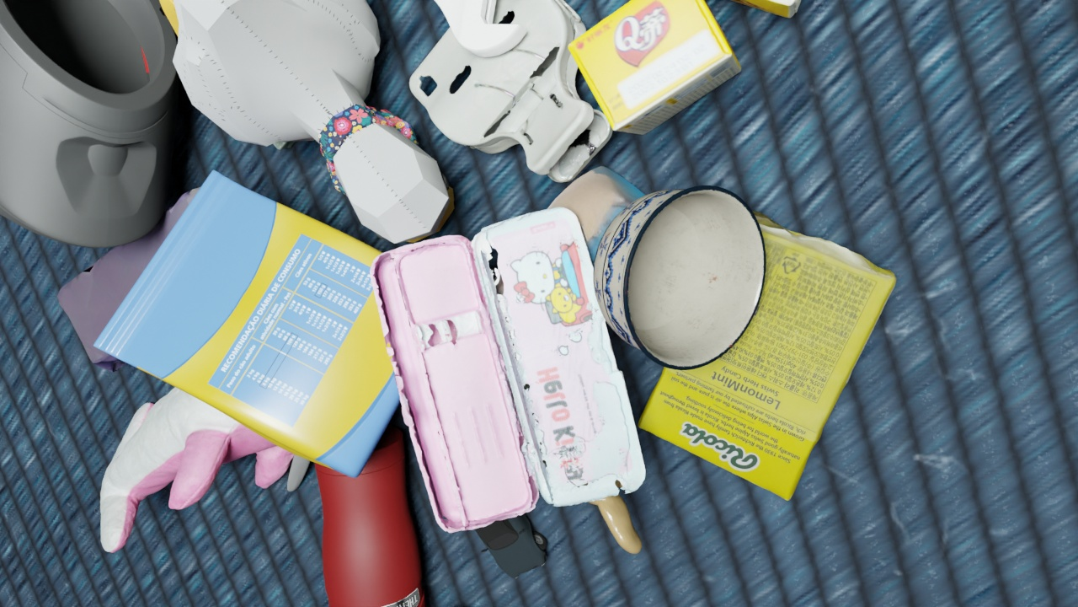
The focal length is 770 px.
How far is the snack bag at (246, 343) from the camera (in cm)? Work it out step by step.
Edges: (142, 271), (397, 407)
True size ≈ 21.6 cm
Size in the image = √((397 − 142)² + (407 − 271)²) = 289 px
Depth = focal length × true size / size in the image = 770 × 21.6 / 289 = 57.6 cm
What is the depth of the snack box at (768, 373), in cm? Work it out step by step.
Edges: (828, 241), (717, 466)
True size ≈ 18.1 cm
Size in the image = √((828 − 717)² + (466 − 241)²) = 251 px
Depth = focal length × true size / size in the image = 770 × 18.1 / 251 = 55.5 cm
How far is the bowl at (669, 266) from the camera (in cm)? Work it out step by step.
Edges: (681, 189), (681, 369)
True size ≈ 11.7 cm
Size in the image = 369 − 189 = 180 px
Depth = focal length × true size / size in the image = 770 × 11.7 / 180 = 50.0 cm
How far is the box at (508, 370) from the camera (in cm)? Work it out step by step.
Edges: (497, 222), (571, 505)
True size ≈ 20.2 cm
Size in the image = √((571 − 497)² + (505 − 222)²) = 293 px
Depth = focal length × true size / size in the image = 770 × 20.2 / 293 = 53.1 cm
